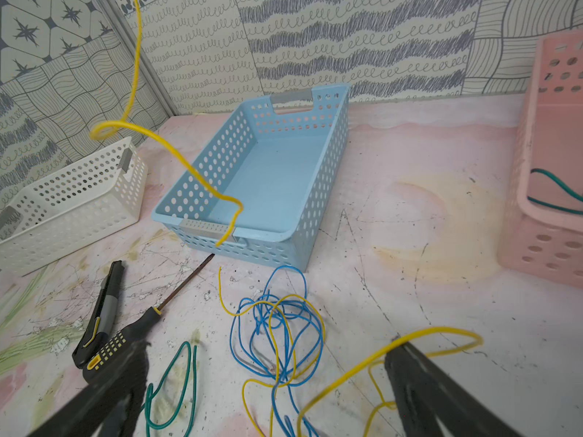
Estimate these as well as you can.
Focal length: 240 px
I need to move sideways to line up with the blue basket @ 270,160, and the move is 0.2 in right.
Looking down the gripper's axis, the fingertips are behind the pink basket @ 537,249 by 4.0 in.
Relative to the end effector, the pink basket @ 537,249 falls on the right.
The approach depth from the fingertips to the blue basket @ 270,160 is about 15.5 in.
